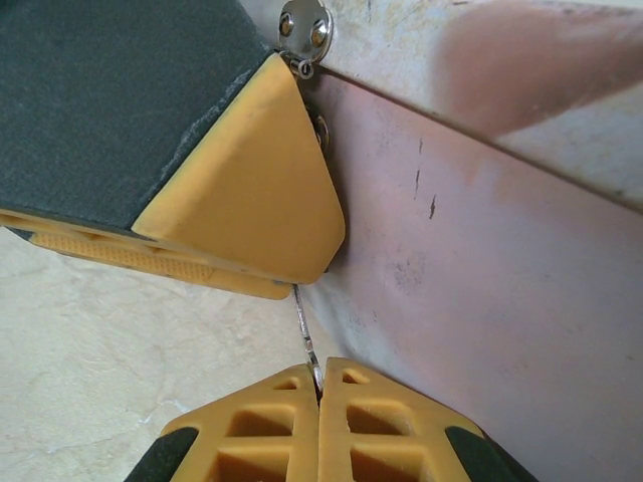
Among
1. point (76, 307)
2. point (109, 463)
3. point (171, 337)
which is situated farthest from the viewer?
point (76, 307)

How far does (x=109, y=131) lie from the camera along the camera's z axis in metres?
0.060

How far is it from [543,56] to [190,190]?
53mm

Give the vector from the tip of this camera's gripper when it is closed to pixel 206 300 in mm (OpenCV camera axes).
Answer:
(-65, 2, 132)

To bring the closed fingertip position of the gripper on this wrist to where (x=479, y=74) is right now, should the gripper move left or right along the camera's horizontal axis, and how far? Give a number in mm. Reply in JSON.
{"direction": "right", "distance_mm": 25}

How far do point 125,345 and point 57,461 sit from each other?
5.8cm

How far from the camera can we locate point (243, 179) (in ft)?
0.221

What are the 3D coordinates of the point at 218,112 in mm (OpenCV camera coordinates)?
(-17, -21, 66)

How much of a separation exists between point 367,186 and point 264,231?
23 millimetres

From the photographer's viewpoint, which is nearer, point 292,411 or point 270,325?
point 292,411

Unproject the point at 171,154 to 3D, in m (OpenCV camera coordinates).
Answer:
(-0.023, -0.013, 0.062)

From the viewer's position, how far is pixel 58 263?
270mm

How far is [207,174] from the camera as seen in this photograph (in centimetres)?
6.3

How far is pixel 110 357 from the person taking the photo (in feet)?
0.701

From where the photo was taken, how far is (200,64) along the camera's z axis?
6.6 centimetres

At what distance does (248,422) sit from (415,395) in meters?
0.032

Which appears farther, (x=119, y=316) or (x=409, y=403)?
(x=119, y=316)

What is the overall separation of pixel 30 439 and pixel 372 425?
0.203 metres

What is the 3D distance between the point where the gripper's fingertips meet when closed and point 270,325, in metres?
0.118

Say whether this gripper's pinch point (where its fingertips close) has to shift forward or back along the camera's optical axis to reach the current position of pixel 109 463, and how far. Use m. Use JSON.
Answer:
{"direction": "forward", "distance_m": 0.084}

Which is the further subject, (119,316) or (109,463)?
(119,316)

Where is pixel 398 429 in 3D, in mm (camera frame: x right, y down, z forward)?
(15, 35, 73)

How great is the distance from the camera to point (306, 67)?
0.086 meters

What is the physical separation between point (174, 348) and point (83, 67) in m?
0.177

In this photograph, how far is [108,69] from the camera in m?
0.061

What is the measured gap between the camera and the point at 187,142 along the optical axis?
63mm

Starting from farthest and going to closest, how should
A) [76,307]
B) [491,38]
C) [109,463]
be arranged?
[76,307], [109,463], [491,38]
